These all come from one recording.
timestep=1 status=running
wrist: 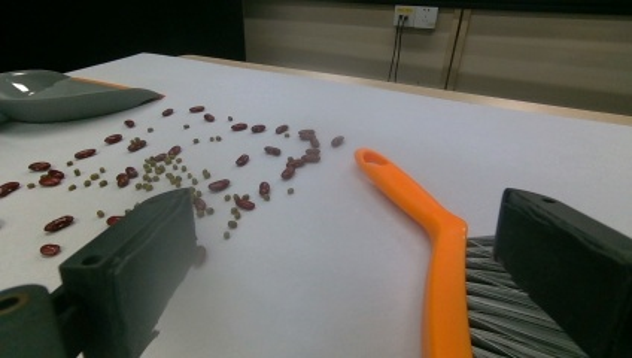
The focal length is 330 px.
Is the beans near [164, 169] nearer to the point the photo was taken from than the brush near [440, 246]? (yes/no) No
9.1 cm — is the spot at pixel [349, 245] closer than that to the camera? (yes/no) No
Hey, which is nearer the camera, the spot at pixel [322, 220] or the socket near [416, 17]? The spot at pixel [322, 220]
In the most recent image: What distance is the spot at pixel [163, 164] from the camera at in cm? 27.3 cm
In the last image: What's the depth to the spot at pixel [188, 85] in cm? 45.3 cm
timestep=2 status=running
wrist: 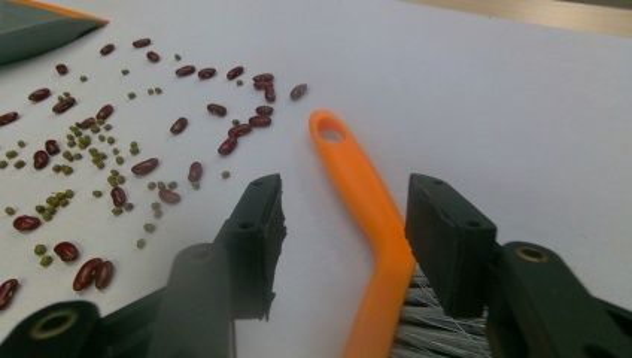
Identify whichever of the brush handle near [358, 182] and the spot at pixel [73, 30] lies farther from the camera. The spot at pixel [73, 30]
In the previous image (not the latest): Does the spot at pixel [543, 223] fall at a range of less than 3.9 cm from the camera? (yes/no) No
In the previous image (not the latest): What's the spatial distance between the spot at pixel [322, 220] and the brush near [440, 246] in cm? 7.4 cm
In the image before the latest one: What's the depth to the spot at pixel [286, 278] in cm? 17.3 cm
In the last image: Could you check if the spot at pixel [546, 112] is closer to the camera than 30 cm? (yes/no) Yes
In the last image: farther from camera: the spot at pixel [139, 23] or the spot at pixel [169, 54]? The spot at pixel [139, 23]
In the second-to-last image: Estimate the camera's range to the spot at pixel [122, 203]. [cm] 23.0 cm
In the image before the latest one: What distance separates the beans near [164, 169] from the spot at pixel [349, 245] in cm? 16.9 cm
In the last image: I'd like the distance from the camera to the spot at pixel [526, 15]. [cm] 31.5 cm
